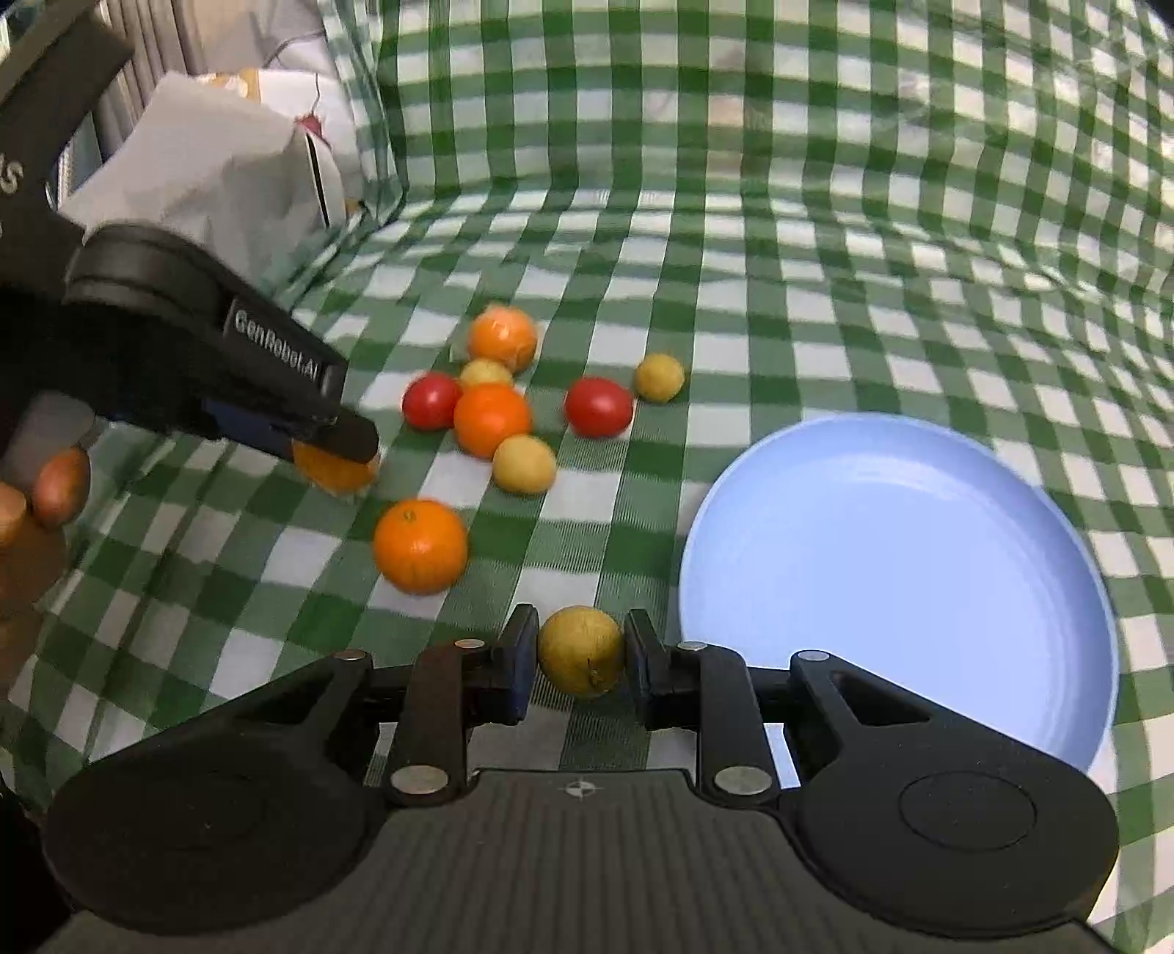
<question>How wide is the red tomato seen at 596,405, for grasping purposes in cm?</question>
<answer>3.4 cm</answer>
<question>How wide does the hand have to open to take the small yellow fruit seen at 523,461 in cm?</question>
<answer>2.9 cm</answer>
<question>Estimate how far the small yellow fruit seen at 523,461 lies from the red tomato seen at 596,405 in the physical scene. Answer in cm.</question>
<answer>5.1 cm</answer>
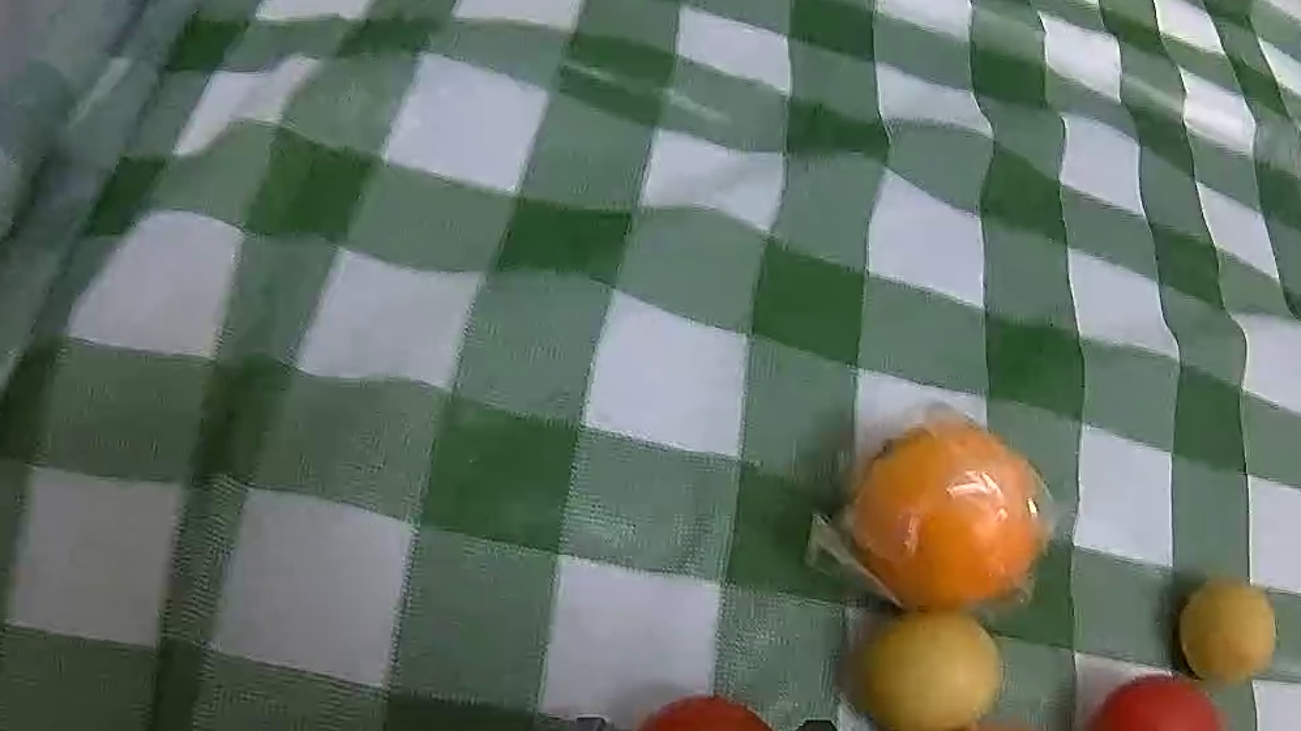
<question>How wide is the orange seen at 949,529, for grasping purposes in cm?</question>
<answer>3.8 cm</answer>
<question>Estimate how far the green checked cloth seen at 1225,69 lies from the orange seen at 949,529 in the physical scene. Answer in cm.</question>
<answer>28.1 cm</answer>
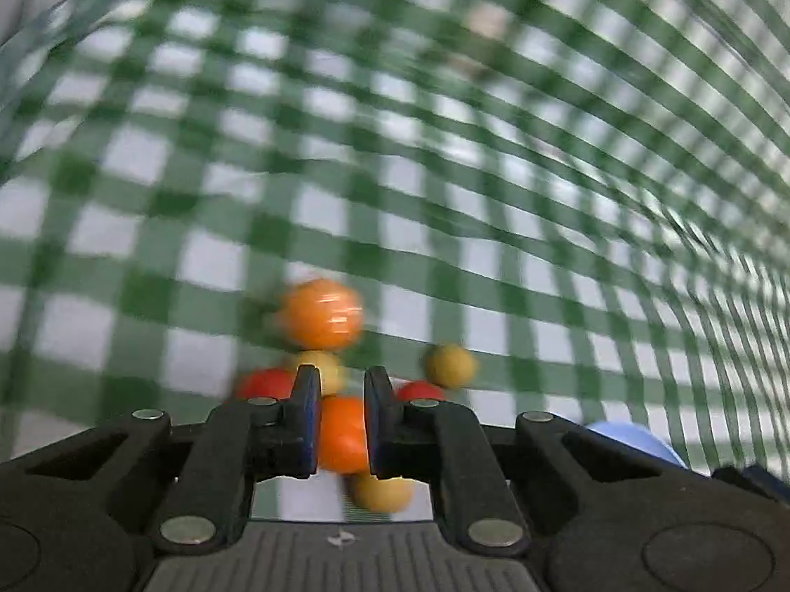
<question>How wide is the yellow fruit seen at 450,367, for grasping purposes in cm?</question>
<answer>3.0 cm</answer>
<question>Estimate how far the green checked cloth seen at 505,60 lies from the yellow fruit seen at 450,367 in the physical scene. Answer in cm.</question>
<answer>32.3 cm</answer>
